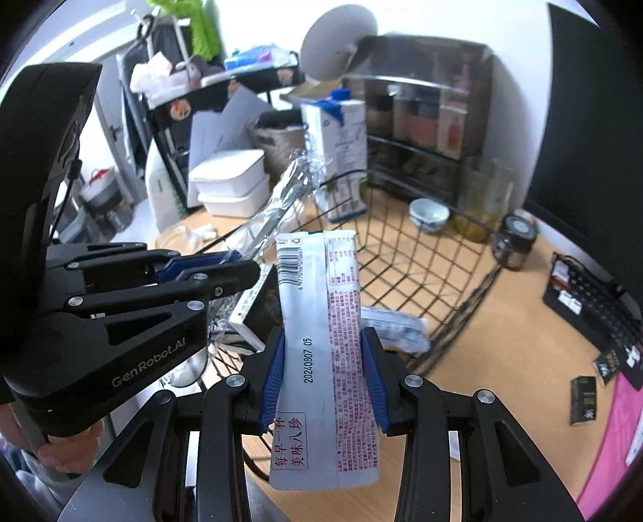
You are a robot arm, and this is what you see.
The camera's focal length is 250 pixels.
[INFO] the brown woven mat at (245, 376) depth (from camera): can't see any brown woven mat
